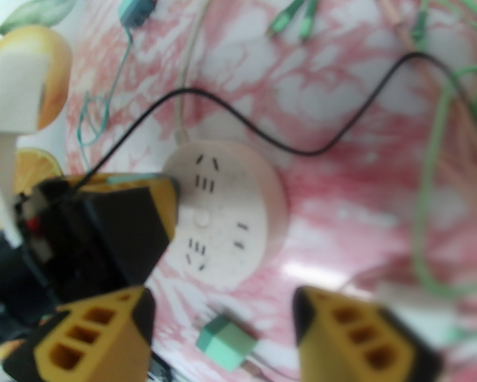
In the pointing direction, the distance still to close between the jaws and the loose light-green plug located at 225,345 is 3.1 cm.
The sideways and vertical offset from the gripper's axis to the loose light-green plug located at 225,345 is 0.1 cm left and 11.2 cm down.
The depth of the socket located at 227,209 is 14.9 cm.
